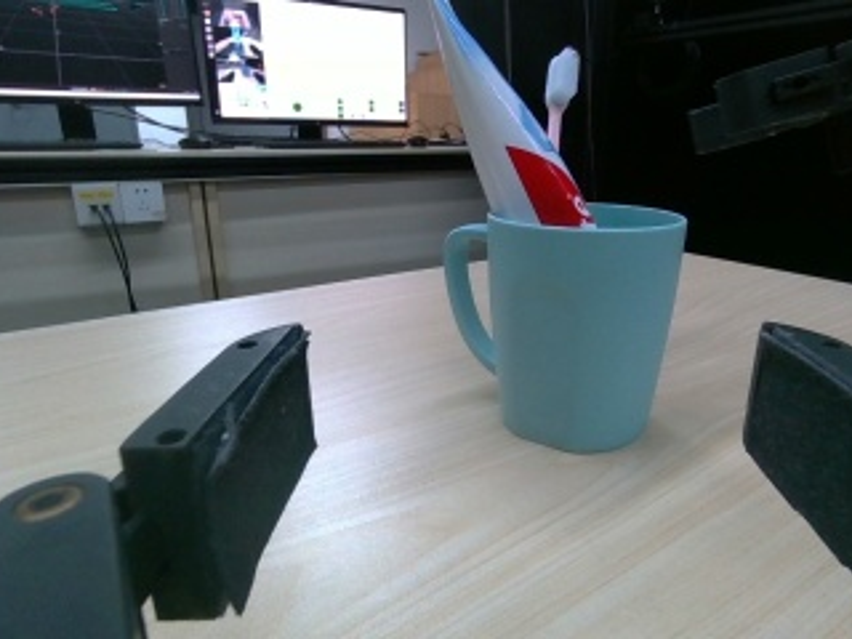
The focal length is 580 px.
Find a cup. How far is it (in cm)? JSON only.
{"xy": [581, 283], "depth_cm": 22.8}
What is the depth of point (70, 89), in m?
1.399
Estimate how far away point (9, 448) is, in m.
0.256
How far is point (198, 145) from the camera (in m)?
1.376
